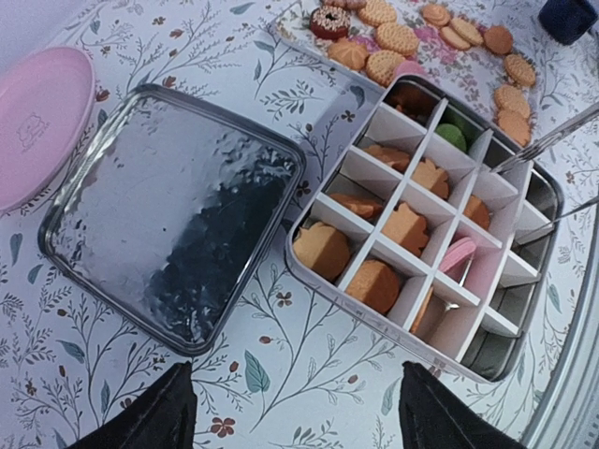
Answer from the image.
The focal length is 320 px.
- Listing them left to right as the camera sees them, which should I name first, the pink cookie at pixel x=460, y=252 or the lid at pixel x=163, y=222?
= the lid
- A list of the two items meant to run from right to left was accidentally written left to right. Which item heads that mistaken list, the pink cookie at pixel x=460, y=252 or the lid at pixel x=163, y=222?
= the lid
